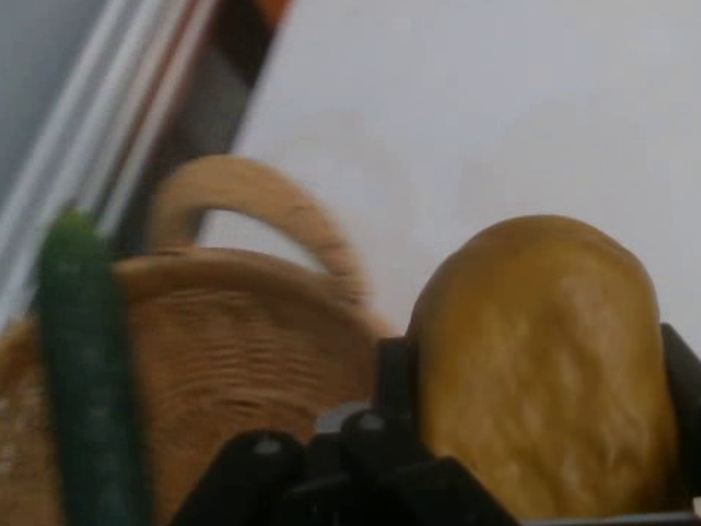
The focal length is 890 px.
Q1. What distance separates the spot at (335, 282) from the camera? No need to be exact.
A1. Somewhere near 37 cm.

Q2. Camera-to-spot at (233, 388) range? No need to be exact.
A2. It's about 43 cm away.

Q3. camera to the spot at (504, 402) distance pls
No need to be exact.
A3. 15 cm from the camera.

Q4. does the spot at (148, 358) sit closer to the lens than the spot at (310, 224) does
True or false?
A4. false

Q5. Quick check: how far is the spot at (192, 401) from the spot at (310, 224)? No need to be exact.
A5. 13 cm or so.

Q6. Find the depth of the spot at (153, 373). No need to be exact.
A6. The camera is 43 cm from the spot at (153, 373).

